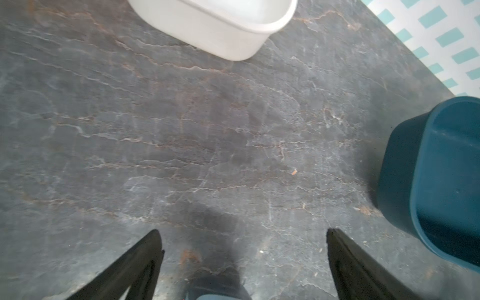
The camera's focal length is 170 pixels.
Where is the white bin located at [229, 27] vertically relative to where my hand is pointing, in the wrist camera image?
Up: 4.2 inches
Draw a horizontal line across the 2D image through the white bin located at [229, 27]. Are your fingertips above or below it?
Below
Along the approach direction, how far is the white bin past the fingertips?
4.0 inches
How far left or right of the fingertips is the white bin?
Left: 0.4 inches
